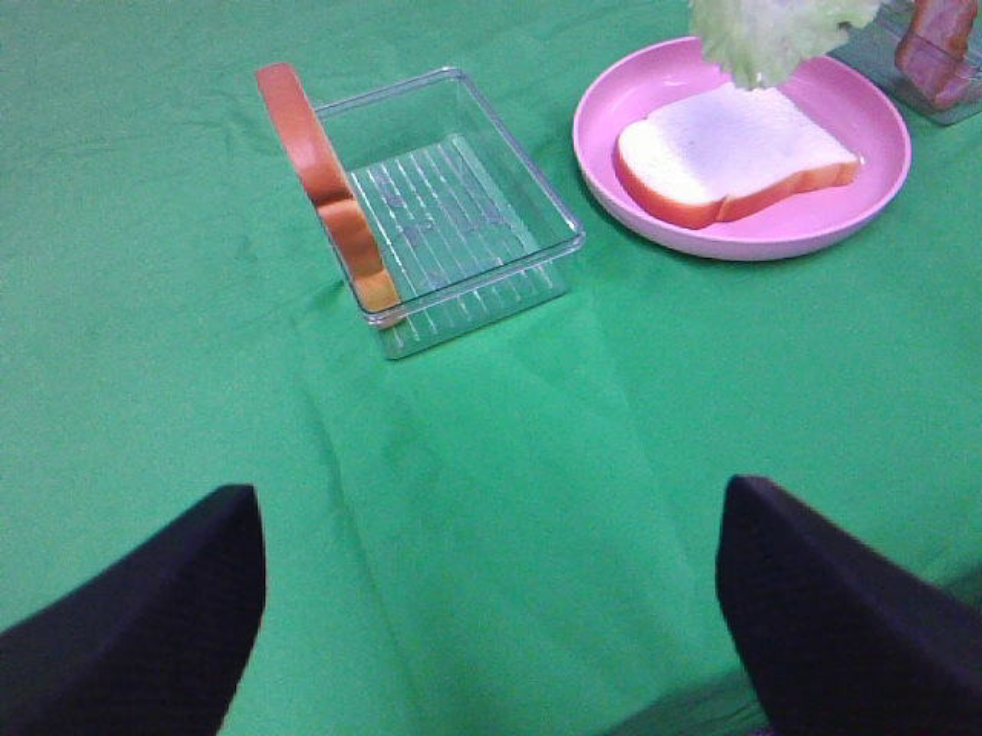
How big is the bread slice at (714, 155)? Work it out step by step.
Real span ≈ 13.3 cm
Edge pixels: (624, 185), (815, 123)
Apparent span = √((815 - 624)² + (185 - 123)²) = 201 px
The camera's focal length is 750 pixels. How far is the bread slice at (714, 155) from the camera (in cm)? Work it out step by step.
Distance = focal length · real span / apparent span = 750 · 13.3 / 201 = 49.6 cm
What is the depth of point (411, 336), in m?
0.438
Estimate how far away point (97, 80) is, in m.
0.633
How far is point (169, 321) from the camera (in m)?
0.468
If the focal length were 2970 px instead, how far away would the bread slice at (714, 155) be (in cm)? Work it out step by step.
Distance = focal length · real span / apparent span = 2970 · 13.3 / 201 = 196.5 cm
